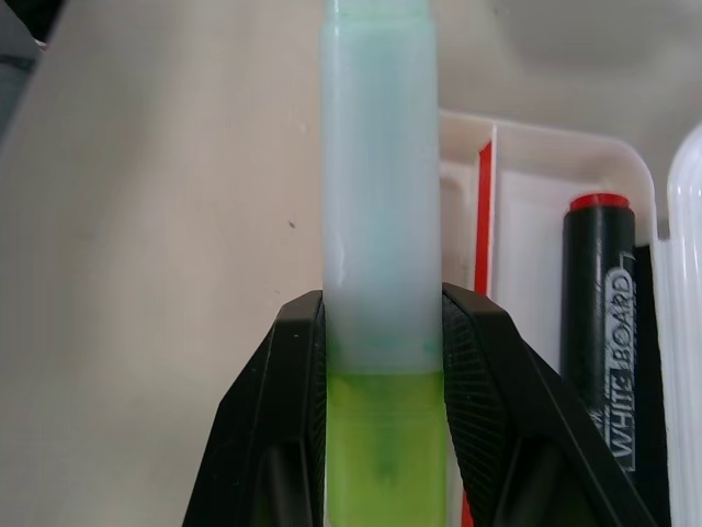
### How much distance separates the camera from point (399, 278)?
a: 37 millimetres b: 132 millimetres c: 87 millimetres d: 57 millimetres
c

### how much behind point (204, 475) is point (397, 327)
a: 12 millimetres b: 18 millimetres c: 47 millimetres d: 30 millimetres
d

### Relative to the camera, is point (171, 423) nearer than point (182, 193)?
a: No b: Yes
b

